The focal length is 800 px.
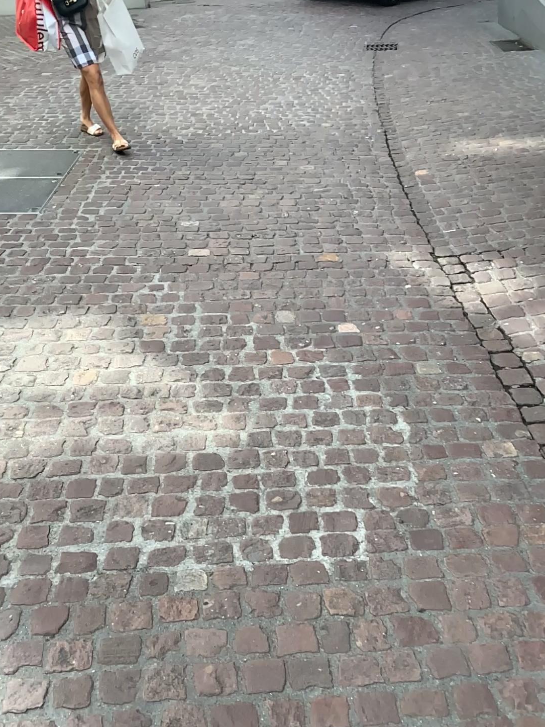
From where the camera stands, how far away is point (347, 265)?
146 inches

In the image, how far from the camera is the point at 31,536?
6.96 ft

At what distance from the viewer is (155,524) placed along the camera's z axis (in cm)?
216

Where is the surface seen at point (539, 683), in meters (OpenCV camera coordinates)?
(0.57, 0.69, 1.69)

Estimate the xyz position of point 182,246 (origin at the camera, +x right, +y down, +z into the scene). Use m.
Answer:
(-0.44, -0.57, 3.93)

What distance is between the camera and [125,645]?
180cm

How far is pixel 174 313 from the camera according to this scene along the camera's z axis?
3287 millimetres

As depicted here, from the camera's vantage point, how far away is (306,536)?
83.2 inches

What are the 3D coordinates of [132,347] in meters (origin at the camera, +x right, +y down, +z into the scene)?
(-0.53, -0.06, 3.03)

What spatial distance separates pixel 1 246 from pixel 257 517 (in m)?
2.40

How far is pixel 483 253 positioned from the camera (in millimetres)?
3770

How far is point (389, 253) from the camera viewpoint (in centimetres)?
382

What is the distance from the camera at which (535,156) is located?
5.02m

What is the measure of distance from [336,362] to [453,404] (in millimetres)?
467

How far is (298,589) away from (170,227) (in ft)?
8.55

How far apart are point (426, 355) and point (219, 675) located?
1.58 metres

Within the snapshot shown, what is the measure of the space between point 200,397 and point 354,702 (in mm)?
1291

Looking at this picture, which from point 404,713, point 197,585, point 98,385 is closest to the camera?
point 404,713

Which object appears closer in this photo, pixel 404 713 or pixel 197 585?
pixel 404 713

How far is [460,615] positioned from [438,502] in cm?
41

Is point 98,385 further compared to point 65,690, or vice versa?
point 98,385

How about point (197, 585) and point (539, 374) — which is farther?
point (539, 374)

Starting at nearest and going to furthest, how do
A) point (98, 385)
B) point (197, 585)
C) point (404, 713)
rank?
point (404, 713) → point (197, 585) → point (98, 385)
